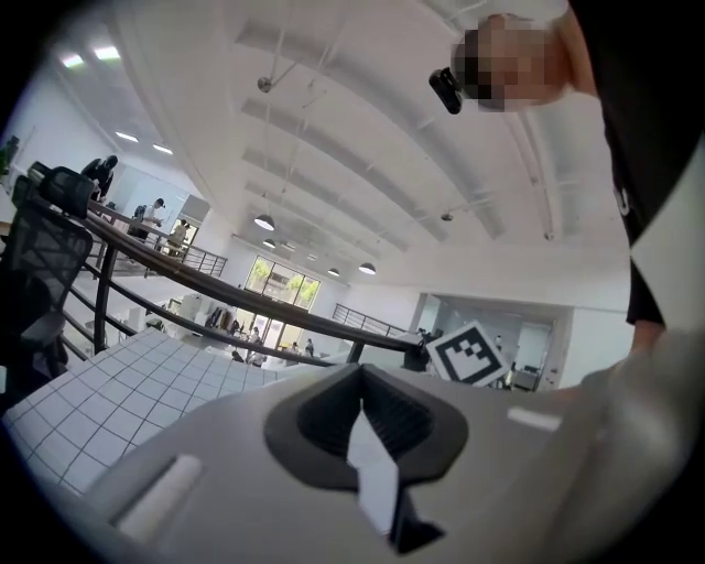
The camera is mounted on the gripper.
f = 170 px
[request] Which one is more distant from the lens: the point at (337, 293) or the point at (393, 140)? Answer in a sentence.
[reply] Comparing how far the point at (337, 293) and the point at (393, 140) are from the camera, the farther is the point at (337, 293).
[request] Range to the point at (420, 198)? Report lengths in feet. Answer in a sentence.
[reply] The estimated depth of the point at (420, 198) from the camera is 10.3 ft.
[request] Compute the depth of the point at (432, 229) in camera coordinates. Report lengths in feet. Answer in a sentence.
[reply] The scene depth at the point at (432, 229) is 12.5 ft.
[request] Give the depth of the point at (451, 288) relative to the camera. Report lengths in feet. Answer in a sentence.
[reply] The point at (451, 288) has a depth from the camera of 12.4 ft.
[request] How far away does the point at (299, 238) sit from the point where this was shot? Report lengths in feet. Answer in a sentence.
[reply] The range from the camera to the point at (299, 238) is 20.3 ft.
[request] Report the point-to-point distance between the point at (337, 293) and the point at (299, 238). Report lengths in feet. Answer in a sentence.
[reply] The distance of the point at (337, 293) from the point at (299, 238) is about 8.8 ft.
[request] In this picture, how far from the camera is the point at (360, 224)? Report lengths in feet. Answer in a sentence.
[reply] From the lens, the point at (360, 224) is about 14.7 ft away.
